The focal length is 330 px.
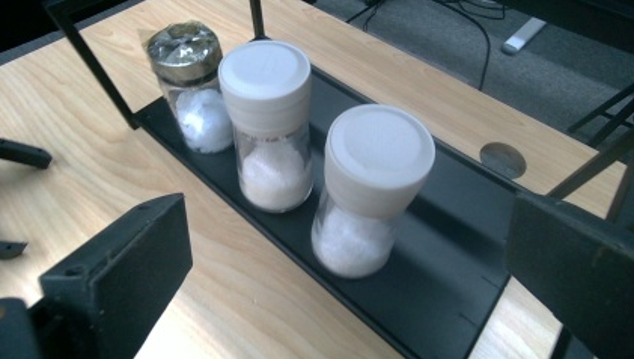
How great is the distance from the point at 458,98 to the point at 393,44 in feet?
4.727

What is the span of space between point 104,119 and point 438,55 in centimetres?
167.6

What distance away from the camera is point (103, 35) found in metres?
0.481

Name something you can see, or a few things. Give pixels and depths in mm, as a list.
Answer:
- white-capped jar (270, 118): 213 mm
- silver-lidded jar (185, 82): 272 mm

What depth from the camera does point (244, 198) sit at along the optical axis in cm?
33.0

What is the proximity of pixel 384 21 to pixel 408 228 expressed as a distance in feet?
5.926

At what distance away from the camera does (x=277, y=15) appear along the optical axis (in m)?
0.531

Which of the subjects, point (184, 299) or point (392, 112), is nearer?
point (392, 112)

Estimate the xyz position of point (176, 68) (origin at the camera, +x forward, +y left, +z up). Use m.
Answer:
(0.262, 0.112, 0.089)

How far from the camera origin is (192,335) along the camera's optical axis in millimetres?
269

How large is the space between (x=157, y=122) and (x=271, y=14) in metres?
0.279

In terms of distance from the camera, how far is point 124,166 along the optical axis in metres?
0.357

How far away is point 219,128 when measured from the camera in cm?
33.1

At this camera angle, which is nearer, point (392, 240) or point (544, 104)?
point (392, 240)

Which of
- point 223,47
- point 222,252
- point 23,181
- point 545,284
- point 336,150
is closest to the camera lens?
point 545,284

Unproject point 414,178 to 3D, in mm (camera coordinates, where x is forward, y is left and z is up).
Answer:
(185, -55, 0)

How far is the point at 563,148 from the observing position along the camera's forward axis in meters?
0.404

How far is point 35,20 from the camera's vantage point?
1411mm
